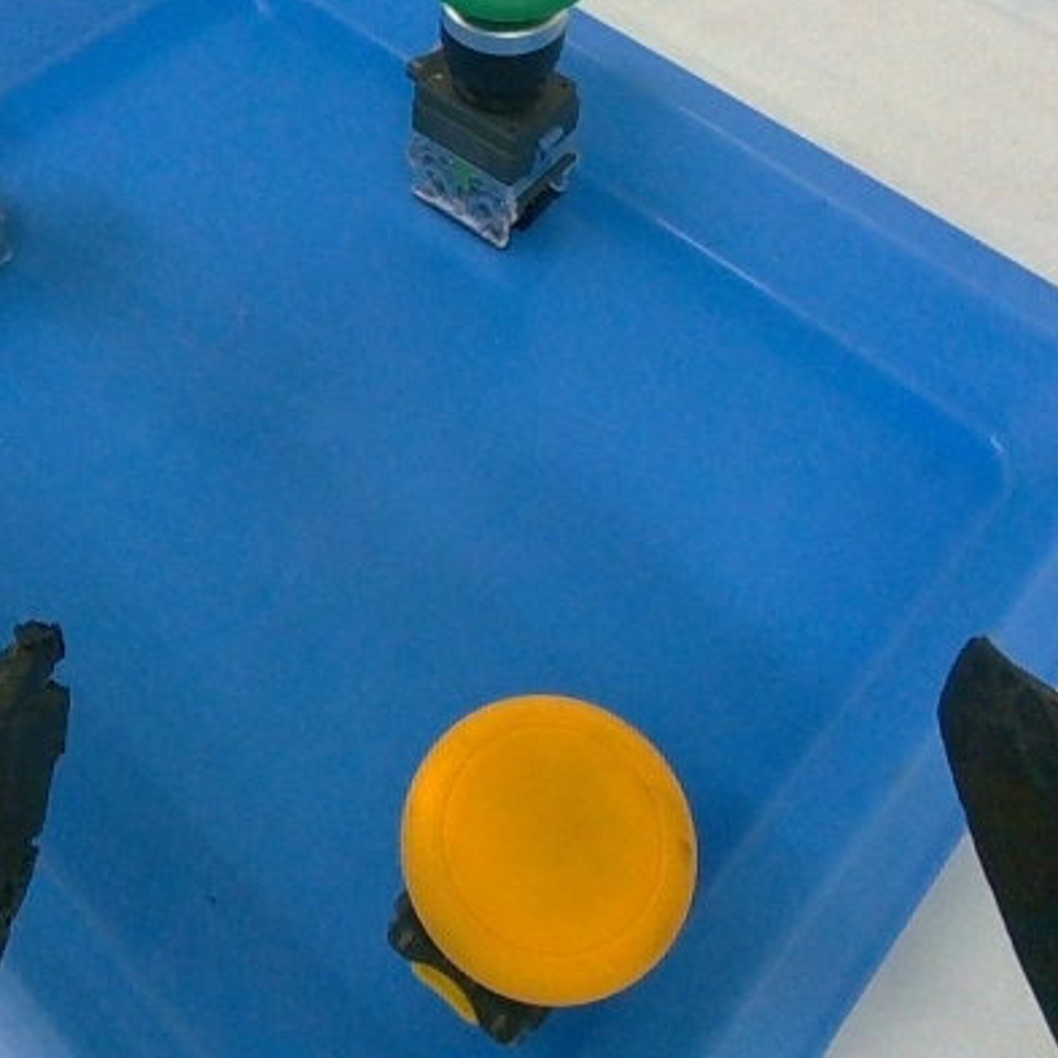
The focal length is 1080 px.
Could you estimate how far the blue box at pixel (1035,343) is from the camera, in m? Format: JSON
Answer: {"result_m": 0.236}
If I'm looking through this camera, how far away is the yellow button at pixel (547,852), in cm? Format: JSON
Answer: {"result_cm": 13.6}
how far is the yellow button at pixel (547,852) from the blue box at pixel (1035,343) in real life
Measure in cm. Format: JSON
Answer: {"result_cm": 17.3}
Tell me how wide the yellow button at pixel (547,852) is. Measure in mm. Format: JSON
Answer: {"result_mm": 38}
